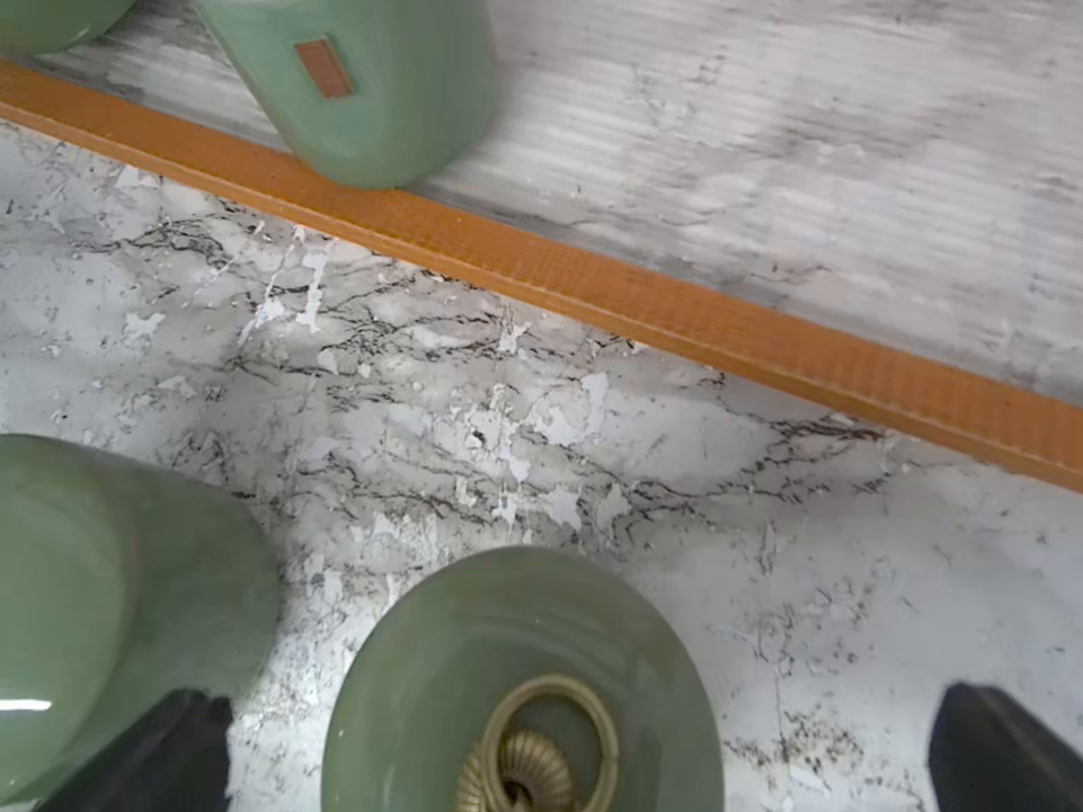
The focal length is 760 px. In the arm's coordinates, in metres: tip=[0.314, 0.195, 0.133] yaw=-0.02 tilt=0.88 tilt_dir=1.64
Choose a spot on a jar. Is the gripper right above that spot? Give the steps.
Jar: at (522, 676)
Where the gripper would land: (587, 720)
Error right in the picture: about -0.012 m
Error up in the picture: about 0.006 m
Picture right, in the arm's axes = (cos(yaw), sin(yaw)) = (cos(-0.02), sin(-0.02)) = (1.000, -0.020)
Picture up, in the arm's axes = (-sin(yaw), cos(yaw)) = (0.020, 1.000)
Move = error right * picture right + error up * picture up = -0.012 * (1.000, -0.020) + 0.006 * (0.020, 1.000) = (-0.012, 0.006) m
Goal = tip + move = (0.314, 0.195) + (-0.012, 0.006) = (0.302, 0.201) m
Distance to move = sqrt((-0.012)^2 + 0.006^2) = 0.013 m
Lined up (within 0.02 m)? 0.013 < 0.02, so yes
